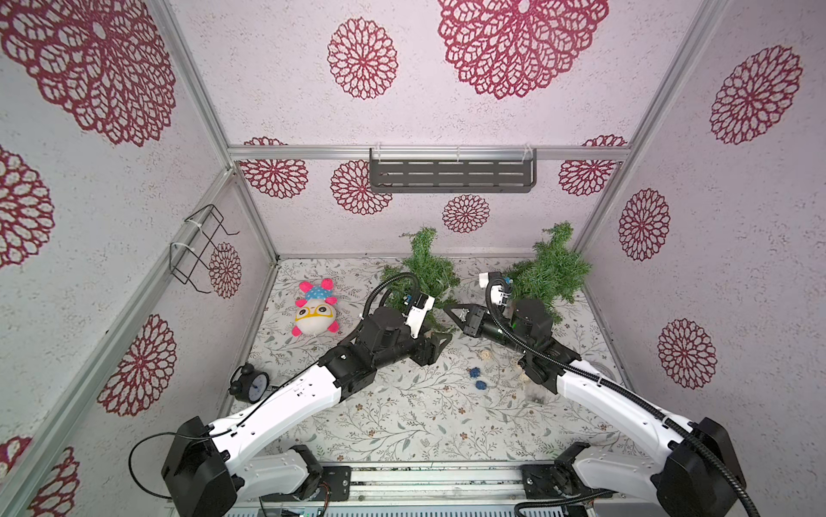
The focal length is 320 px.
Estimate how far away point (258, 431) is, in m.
0.436
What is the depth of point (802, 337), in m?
0.558
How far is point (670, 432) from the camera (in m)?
0.433
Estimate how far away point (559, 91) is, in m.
0.838
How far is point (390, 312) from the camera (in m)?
0.577
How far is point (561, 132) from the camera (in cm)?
91.8
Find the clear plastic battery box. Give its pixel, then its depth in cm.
(534, 394), 89.2 cm
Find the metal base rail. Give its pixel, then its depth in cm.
(400, 488), 75.6 cm
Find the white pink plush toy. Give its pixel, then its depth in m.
(315, 314), 0.975 m
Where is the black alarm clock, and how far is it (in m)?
(248, 383), 0.838 m
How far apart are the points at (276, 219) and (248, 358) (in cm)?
48.7
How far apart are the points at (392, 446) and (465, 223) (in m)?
0.776
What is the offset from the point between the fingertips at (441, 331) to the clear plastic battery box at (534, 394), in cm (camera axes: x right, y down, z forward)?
27.6, 19.6, 15.9
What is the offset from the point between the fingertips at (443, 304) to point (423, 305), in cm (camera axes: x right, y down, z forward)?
-4.8, -0.3, -8.7
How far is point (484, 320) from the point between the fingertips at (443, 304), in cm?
10.7
